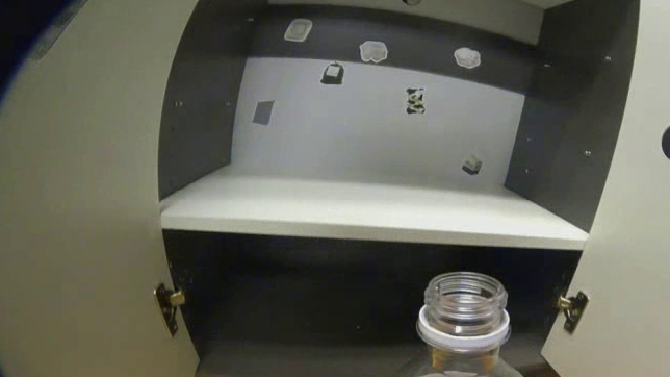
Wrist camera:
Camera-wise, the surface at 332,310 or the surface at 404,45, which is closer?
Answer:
The surface at 332,310.
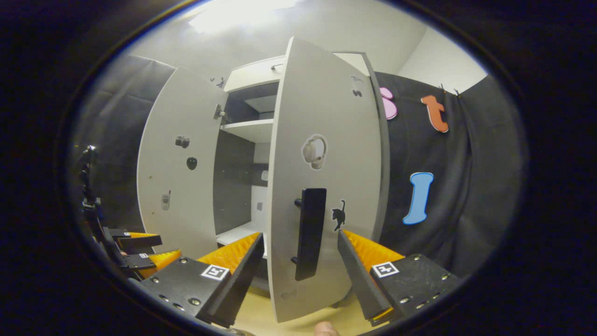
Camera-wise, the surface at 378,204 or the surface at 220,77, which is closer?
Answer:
The surface at 378,204.
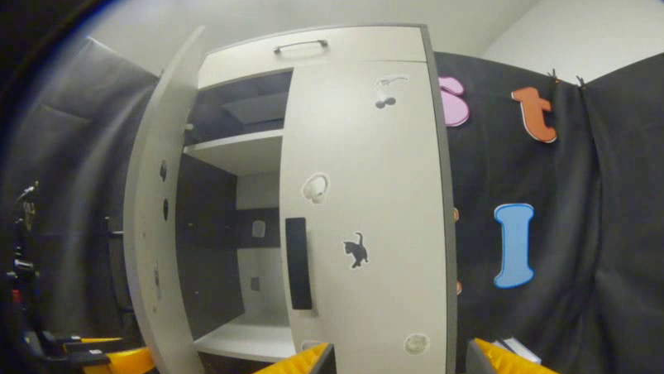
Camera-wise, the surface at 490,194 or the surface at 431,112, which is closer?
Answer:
The surface at 431,112.
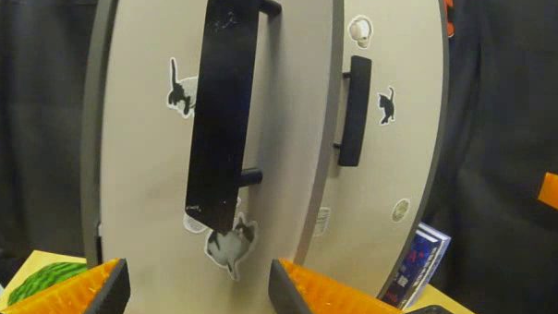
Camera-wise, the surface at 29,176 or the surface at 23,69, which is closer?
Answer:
The surface at 23,69.
